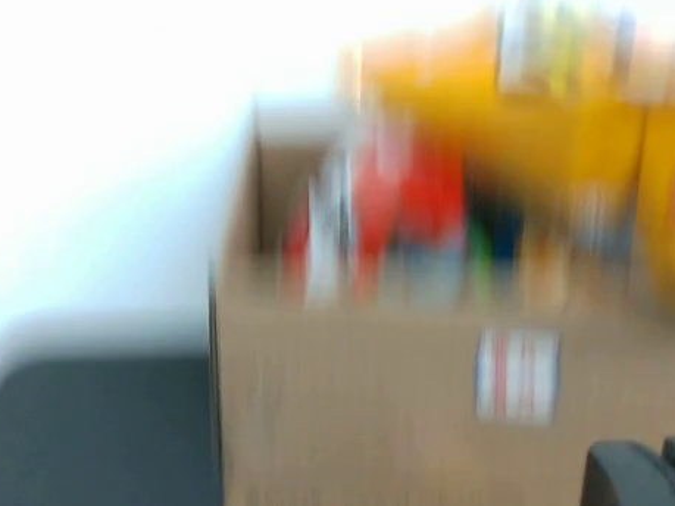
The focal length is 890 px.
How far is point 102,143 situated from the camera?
62.4 centimetres

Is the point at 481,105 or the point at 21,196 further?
the point at 21,196

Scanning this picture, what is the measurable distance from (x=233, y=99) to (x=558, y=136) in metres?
0.260

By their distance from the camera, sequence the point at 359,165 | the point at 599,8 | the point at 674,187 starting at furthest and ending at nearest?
1. the point at 599,8
2. the point at 359,165
3. the point at 674,187

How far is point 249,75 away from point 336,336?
25.5 cm

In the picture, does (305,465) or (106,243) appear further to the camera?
(106,243)

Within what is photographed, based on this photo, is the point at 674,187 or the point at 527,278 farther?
the point at 527,278

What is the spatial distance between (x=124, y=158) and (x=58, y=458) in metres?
0.212

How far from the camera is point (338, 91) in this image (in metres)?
0.616

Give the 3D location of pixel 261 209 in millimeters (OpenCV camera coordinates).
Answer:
(-51, -29, 594)

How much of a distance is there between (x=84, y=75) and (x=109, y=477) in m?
0.268

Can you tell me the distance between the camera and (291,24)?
0.596 metres

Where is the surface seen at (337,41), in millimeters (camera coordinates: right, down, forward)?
(0, -142, 603)

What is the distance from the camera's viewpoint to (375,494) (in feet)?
1.518

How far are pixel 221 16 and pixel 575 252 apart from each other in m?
0.280

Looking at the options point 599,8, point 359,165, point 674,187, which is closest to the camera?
point 674,187

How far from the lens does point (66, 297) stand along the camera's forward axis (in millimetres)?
672

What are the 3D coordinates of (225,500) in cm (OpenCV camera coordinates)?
(-5.9, 13.2, 46.6)

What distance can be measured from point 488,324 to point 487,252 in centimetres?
11.5

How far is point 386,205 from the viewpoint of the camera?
0.467 meters

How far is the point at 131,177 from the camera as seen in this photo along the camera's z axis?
635 mm

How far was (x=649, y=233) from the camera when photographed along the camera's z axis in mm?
420

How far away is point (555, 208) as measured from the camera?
0.456 m
